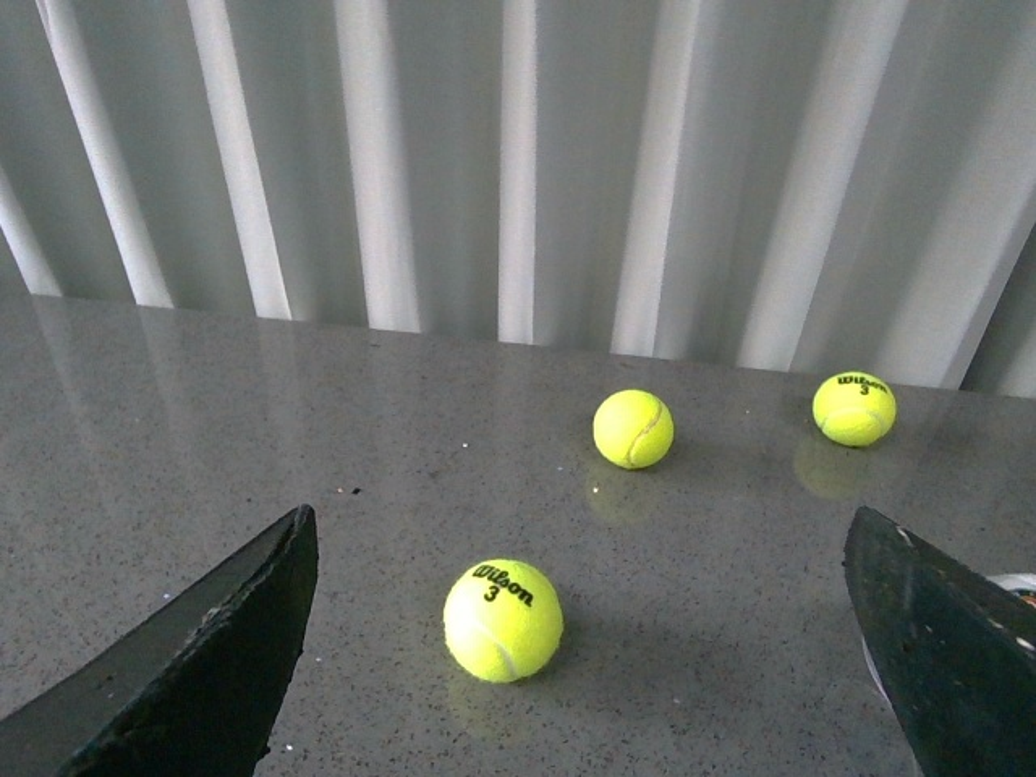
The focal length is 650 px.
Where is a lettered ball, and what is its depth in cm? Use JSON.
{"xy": [853, 403], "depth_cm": 57.7}
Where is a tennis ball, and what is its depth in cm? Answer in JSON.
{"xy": [502, 614], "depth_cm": 34.6}
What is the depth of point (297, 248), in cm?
73.2
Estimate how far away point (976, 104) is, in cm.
56.2
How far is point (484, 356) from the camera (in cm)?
72.0
